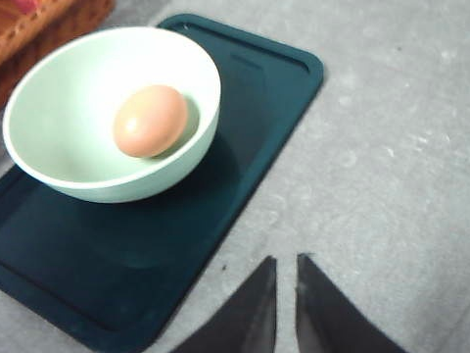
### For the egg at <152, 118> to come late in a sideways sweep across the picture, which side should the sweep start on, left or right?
right

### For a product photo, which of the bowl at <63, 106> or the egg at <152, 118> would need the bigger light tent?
the bowl

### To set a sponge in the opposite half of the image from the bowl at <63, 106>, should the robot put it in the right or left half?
right

